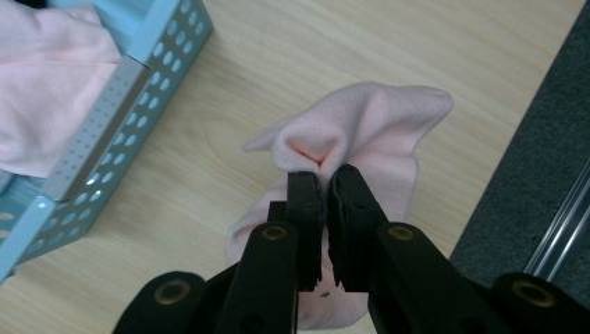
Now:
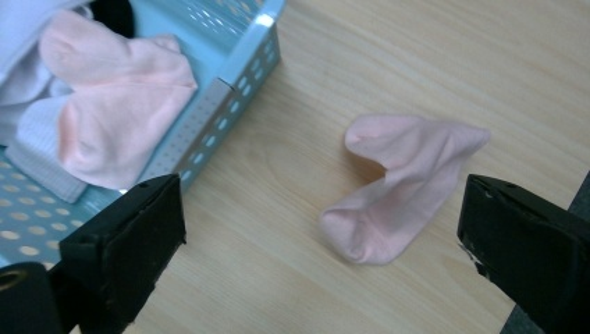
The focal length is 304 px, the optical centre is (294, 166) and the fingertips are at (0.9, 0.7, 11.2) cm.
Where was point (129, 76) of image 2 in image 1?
[42, 53]
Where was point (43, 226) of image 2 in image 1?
out of view
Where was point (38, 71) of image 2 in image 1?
out of view
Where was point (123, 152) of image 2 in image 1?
[46, 137]
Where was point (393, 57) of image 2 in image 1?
[330, 25]
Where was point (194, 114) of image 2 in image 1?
[105, 96]
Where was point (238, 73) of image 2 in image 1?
[151, 47]
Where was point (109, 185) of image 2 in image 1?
[36, 174]
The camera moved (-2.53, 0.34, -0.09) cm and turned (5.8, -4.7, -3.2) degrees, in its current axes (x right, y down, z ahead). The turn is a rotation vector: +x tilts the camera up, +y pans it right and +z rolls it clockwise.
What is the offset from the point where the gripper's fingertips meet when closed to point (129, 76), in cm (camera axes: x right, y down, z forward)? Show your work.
Same point in image 1: (42, 53)
Lens distortion: small
Corrected for the turn = (42, 53) rotated by (-5.8, 4.7, 3.2) degrees = (94, 81)
Parallax in x = 94 - 129 = -35 px
Pixels from centre = 94 - 294 = -200 px
Depth = (focal length · move right - pixels from centre · move ahead) / parallax = (304 · (-2.53) - (-200) · (-0.09)) / (-35) = (-769.12 - 18) / (-35) = -787.12 / (-35) = 22.5 cm
Right of the camera = (x - centre x) · depth / focal length = (129 - 294) · 22.5 / 304 = -12.2 cm
Down from the camera = (y - centre y) · depth / focal length = (76 - 166) · 22.5 / 304 = -6.7 cm
Offset = (right, down, depth) - fingertips = (-12.2, -6.7, 22.5) - (0.9, 0.7, 11.2) = (-13.1, -7.4, 11.3) cm
Is that point where the fingertips would close? no
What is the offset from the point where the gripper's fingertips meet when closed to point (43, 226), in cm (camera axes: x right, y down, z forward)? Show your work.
Same point in image 1: out of view, so can't triangulate
Depth by eye ≈ 19.4 cm
Right of the camera ≈ -16.2 cm
Down from the camera ≈ 3.9 cm
Offset = (right, down, depth) - fingertips = (-16.2, 3.9, 19.4) - (0.9, 0.7, 11.2) = (-17.1, 3.2, 8.2) cm
Is that point where the fingertips would close? no
